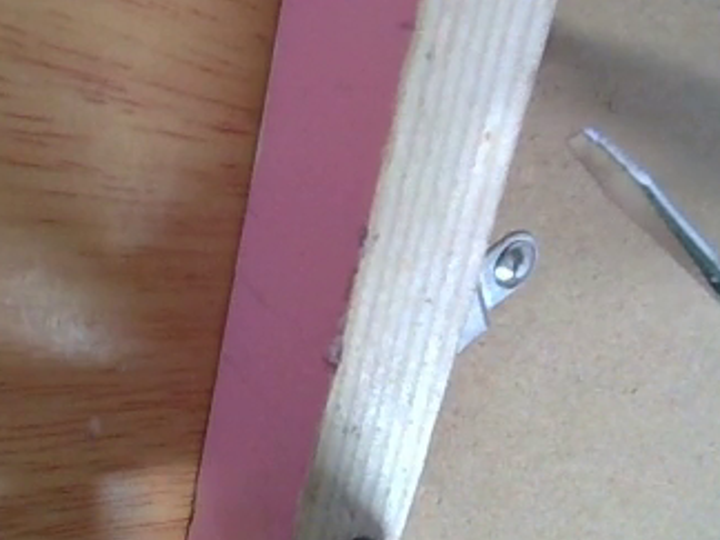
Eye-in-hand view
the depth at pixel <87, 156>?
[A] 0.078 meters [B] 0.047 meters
A
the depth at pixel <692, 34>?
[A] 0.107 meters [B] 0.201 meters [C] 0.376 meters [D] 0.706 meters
A
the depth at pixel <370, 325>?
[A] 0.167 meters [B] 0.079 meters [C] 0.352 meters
B
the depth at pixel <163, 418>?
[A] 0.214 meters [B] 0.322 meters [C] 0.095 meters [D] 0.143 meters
C
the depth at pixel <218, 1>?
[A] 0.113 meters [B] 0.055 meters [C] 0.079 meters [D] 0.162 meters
C
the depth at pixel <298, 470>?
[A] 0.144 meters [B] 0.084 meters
B
